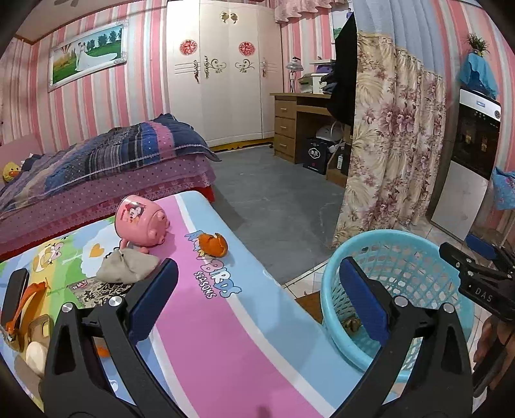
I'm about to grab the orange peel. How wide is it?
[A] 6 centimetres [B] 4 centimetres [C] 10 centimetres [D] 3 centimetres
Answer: [B] 4 centimetres
